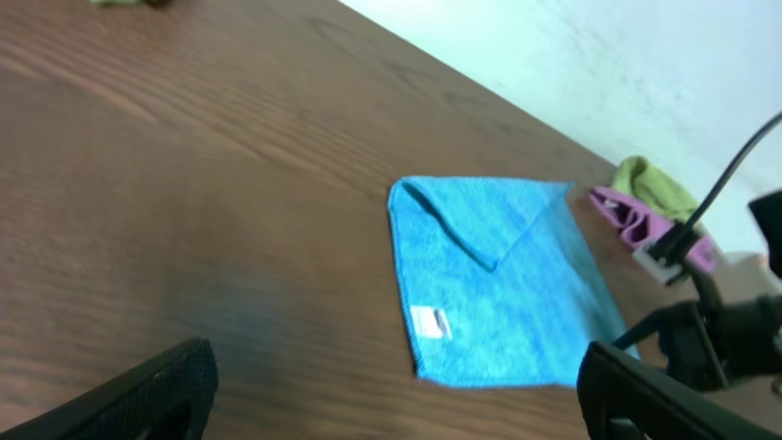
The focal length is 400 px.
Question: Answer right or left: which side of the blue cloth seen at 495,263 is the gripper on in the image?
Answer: left

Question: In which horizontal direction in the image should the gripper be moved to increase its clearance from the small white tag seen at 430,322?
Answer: left

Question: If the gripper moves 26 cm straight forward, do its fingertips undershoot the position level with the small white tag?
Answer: no

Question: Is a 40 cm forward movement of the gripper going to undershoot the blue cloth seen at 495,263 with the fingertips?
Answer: no

